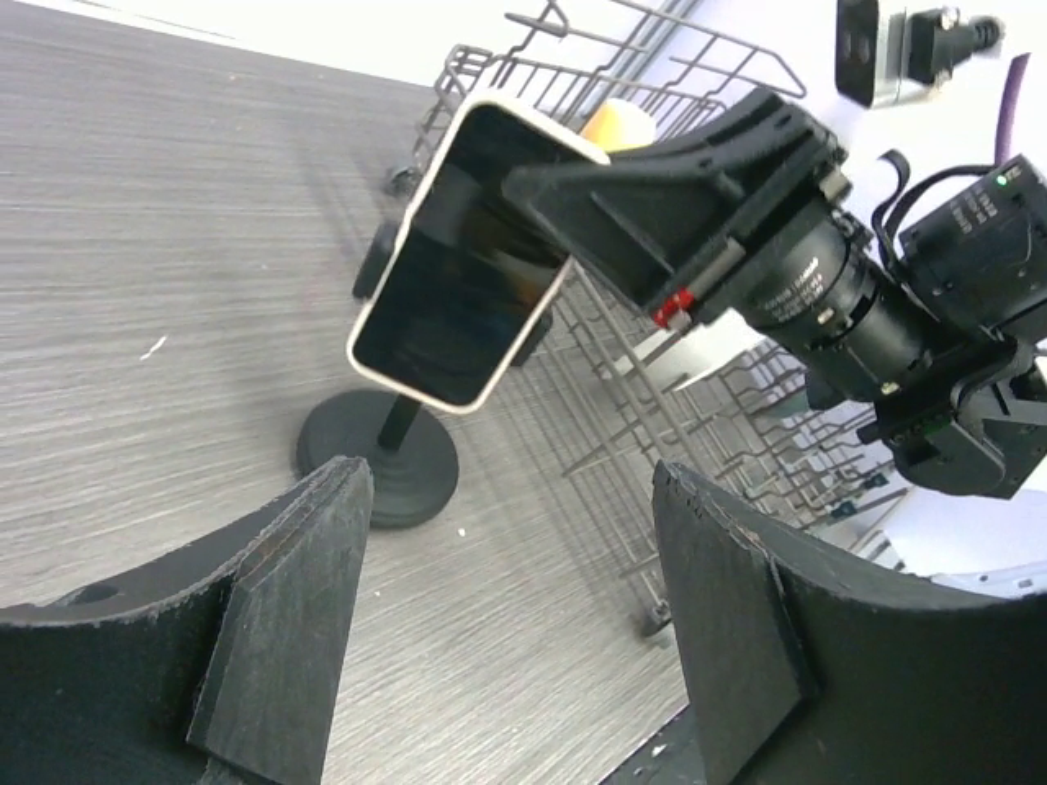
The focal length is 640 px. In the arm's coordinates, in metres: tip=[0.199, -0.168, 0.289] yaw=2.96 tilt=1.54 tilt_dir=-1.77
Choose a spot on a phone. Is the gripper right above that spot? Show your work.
Phone: at (475, 273)
Spot straight below the gripper: (237, 708)
Offset right in the picture ~ 0.023 m
Offset up in the picture ~ 0.149 m
Picture right, in the arm's axes = (cos(yaw), sin(yaw)) = (cos(2.96), sin(2.96)) = (-0.984, 0.181)
Picture up, in the arm's axes = (-sin(yaw), cos(yaw)) = (-0.181, -0.984)
Move = offset right * picture right + offset up * picture up = 0.023 * (-0.984, 0.181) + 0.149 * (-0.181, -0.984) = (-0.050, -0.142) m
Goal = tip + move = (0.199, -0.168) + (-0.050, -0.142) = (0.149, -0.310) m
Length of the move = sqrt((-0.050)**2 + (-0.142)**2) = 0.151 m
Lined up (within 0.02 m)? 0.151 >= 0.02, so no
